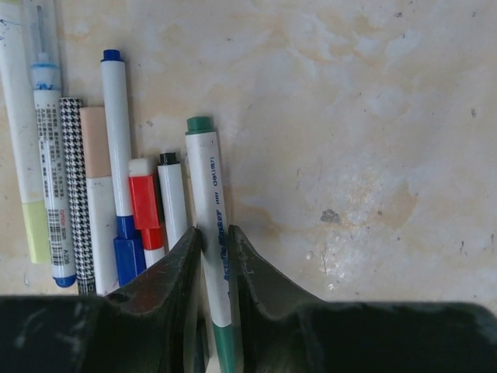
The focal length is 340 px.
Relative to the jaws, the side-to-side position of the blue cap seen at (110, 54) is 4.4 centimetres left.
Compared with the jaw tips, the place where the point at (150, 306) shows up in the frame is lower.
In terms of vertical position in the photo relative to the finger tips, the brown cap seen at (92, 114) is further up.
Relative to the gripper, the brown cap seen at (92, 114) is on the left.
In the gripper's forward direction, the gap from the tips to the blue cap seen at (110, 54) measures 5.3 centimetres.
